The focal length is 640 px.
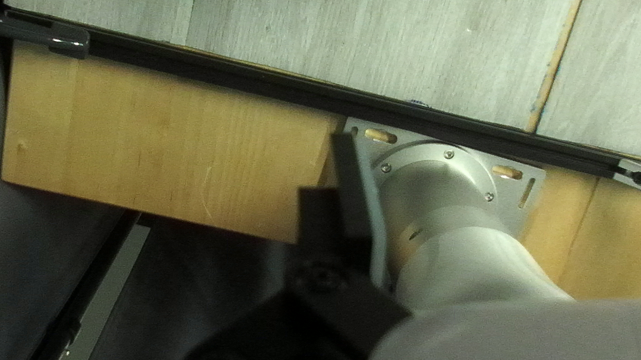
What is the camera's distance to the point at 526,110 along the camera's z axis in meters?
0.572

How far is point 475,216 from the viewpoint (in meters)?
0.427

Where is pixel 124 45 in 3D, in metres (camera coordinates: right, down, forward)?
(-0.165, -0.114, 0.529)

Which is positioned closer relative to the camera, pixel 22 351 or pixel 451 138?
pixel 451 138

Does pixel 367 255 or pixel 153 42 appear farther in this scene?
pixel 153 42

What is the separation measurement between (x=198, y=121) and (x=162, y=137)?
0.037m

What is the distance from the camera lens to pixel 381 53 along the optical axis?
1.805 ft

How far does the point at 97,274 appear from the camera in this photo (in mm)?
800

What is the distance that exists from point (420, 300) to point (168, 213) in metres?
0.317

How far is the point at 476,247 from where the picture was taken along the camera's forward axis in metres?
0.399

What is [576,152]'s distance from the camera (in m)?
0.573

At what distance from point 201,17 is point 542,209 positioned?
1.163ft

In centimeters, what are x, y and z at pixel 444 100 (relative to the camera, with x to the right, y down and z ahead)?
(10.8, -7.0, 56.6)

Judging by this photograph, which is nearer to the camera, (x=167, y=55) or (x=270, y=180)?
(x=167, y=55)

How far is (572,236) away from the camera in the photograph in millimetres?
616

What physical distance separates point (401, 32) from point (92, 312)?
0.472m

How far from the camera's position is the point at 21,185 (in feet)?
1.908

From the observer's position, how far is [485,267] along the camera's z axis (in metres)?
0.380

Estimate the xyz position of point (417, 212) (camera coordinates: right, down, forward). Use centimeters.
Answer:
(7.0, 2.3, 47.0)

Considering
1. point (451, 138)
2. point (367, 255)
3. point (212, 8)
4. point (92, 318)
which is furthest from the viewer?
point (92, 318)

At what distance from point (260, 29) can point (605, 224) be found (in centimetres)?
36.5

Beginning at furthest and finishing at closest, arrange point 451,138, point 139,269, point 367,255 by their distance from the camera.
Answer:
1. point 139,269
2. point 451,138
3. point 367,255

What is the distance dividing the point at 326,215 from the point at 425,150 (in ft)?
1.419
